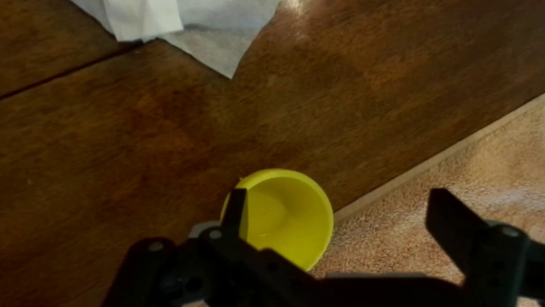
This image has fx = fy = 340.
From the camera's point of view, which is nearer: the point at (x=451, y=250) or the point at (x=190, y=89)?

point at (x=451, y=250)

How far from the camera would you say the point at (x=79, y=30) is (cm)?

15.6

Depth to the point at (x=101, y=255), please. Report lengths in cm.

17.5

How far off is the point at (x=522, y=128) from whoever took this picture (cm)?

27.0

Say the depth of the point at (x=110, y=18). Report lengths in cm.

13.5

Not the pixel distance, the real one: how far is the point at (x=79, y=30) from the point at (x=101, y=255) (cm)?

11.1

How far is the point at (x=110, y=18) from the point at (x=522, y=128) (cm)?

30.1

